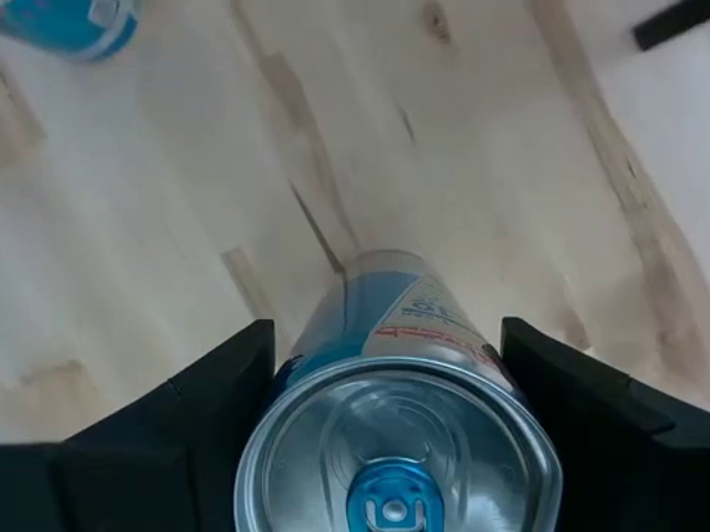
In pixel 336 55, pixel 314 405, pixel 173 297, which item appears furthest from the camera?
pixel 173 297

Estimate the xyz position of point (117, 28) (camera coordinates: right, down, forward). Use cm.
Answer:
(-9.7, -9.7, 18.9)

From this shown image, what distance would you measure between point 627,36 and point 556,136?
47 millimetres

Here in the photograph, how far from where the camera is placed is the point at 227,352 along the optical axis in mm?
84

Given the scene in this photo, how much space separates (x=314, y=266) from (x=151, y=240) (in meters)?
0.076

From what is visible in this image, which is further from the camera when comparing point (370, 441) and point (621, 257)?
point (621, 257)

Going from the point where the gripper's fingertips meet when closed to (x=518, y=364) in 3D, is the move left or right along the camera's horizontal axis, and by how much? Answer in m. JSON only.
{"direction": "right", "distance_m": 0.027}

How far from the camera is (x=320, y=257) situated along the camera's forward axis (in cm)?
21.5

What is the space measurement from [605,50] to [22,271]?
0.910 feet

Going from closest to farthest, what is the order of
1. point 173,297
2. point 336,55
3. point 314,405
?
1. point 314,405
2. point 336,55
3. point 173,297

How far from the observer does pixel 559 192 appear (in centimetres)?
20.4

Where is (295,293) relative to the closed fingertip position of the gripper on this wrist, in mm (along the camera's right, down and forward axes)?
(-36, -5, 109)

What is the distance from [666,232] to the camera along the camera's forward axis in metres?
0.205

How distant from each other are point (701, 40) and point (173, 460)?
0.239 m

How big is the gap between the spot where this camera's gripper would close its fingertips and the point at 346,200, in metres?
0.111

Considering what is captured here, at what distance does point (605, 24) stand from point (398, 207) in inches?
4.37

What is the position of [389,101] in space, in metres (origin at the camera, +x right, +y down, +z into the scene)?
(0.015, -0.070, 0.202)

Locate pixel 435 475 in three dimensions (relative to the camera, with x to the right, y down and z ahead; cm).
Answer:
(1.2, 3.2, 7.4)

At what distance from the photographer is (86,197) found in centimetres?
21.5

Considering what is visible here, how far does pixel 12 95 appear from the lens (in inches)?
8.21

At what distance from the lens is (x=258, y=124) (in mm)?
206

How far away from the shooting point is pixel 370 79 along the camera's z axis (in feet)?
0.657

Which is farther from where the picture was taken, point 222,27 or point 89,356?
point 89,356

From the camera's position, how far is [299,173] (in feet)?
0.684

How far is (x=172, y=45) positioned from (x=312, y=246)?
10.6cm

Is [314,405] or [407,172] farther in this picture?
[407,172]

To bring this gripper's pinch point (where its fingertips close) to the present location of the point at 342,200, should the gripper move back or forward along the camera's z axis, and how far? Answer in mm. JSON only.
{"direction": "forward", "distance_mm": 100}
